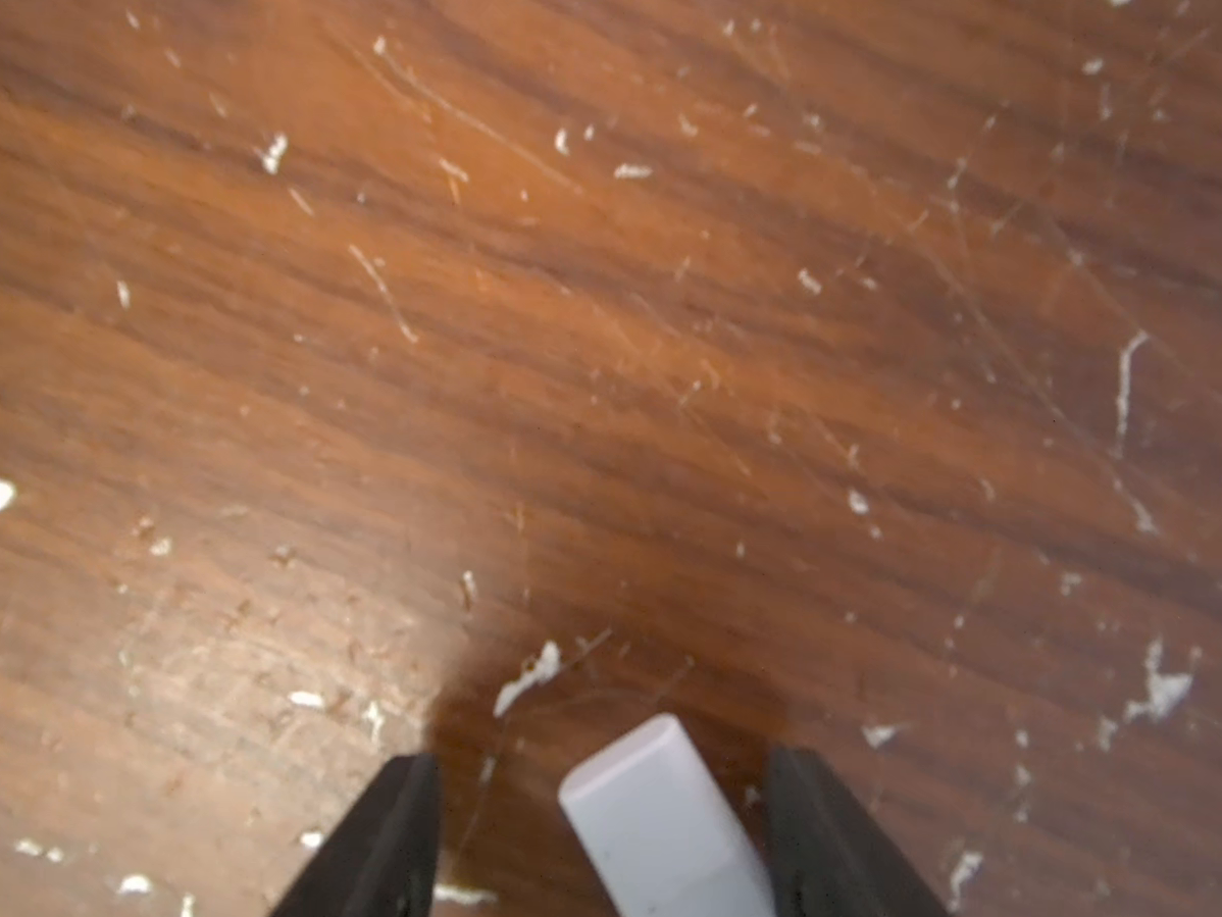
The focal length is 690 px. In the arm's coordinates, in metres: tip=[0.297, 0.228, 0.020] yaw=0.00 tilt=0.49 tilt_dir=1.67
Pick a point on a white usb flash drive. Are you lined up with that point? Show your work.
White usb flash drive: pixel (677, 862)
Where the gripper would land: (599, 802)
Offset right in the picture ≈ 0.010 m
Offset up in the picture ≈ -0.008 m
Picture right, in the arm's axes = (cos(yaw), sin(yaw)) = (cos(0.00), sin(0.00)) = (1.000, 0.000)
Picture up, in the arm's axes = (-sin(yaw), cos(yaw)) = (0.000, 1.000)
Move = offset right * picture right + offset up * picture up = 0.010 * (1.000, 0.000) + (-0.008) * (0.000, 1.000) = (0.010, -0.008) m
Target = tip + move = (0.297, 0.228) + (0.010, -0.008) = (0.307, 0.220) m
Length of the move = sqrt(0.010^2 + (-0.008)^2) = 0.013 m
Lined up (within 0.02 m)? 0.013 < 0.02, so yes
